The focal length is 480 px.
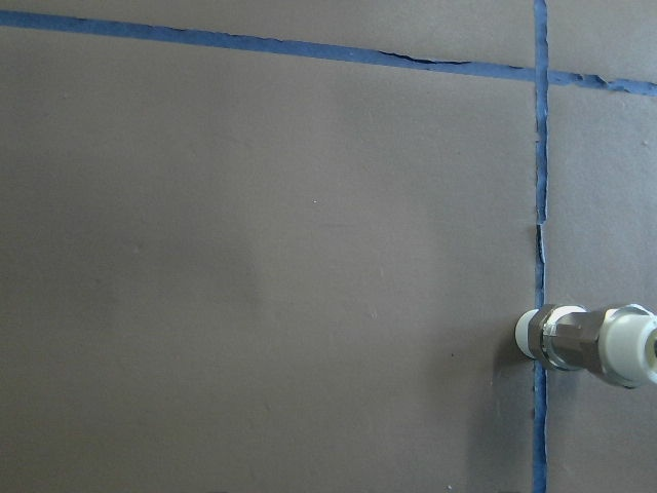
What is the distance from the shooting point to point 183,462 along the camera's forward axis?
28.0cm

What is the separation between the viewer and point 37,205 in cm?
28.1

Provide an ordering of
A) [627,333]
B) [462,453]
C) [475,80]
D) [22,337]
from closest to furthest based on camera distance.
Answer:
[627,333], [22,337], [462,453], [475,80]

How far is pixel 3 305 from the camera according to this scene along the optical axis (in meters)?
0.274

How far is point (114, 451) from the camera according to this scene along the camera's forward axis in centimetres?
27.5

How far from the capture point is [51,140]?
0.937ft

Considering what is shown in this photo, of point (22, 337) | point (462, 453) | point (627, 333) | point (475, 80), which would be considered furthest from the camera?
point (475, 80)

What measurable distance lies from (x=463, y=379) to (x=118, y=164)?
0.255 m

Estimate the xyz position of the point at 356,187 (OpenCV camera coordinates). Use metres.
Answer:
(0.018, -0.040, 0.310)

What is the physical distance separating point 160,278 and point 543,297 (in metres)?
0.249

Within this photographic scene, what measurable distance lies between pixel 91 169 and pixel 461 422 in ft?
0.913

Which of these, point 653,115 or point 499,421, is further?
point 653,115

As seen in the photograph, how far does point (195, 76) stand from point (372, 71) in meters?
0.115

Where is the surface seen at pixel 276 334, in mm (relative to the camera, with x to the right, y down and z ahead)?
(-32, 52, 295)

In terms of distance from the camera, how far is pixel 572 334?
26.0 cm

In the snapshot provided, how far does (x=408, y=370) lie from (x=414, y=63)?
20.4 centimetres

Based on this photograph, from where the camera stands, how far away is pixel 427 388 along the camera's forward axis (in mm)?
305

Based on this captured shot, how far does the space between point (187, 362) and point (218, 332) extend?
2.5cm

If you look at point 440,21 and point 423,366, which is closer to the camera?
point 423,366

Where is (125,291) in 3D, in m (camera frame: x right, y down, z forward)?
(-0.121, 0.025, 0.284)

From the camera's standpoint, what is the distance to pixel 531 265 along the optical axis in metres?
0.322

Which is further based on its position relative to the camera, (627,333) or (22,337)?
(22,337)

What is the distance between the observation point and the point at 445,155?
1.051 ft
